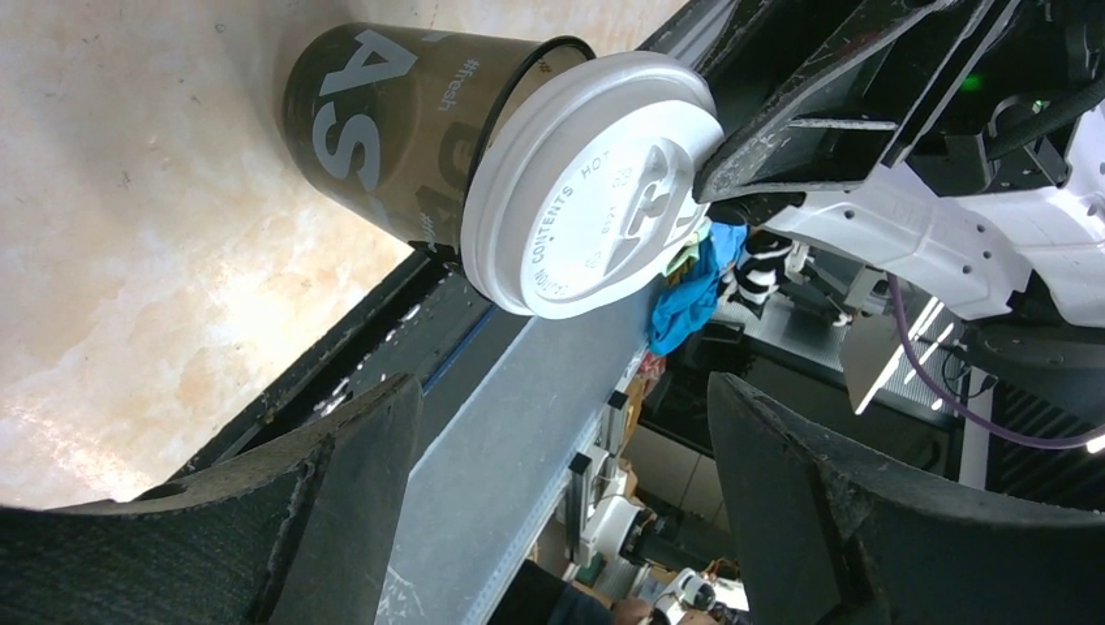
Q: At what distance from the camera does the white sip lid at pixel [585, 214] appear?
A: about 15.2 cm
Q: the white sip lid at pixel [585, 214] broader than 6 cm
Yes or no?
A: yes
